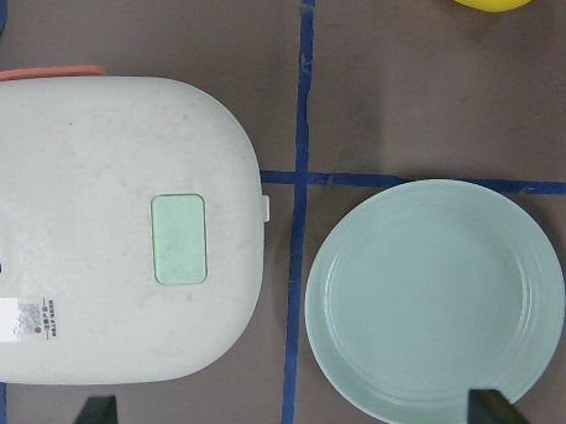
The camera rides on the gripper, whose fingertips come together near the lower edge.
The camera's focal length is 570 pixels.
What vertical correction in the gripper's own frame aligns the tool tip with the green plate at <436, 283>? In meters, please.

Move 0.044 meters down.

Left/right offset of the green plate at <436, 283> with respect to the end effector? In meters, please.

Around 0.139 meters right.

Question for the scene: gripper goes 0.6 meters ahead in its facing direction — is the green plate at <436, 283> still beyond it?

no

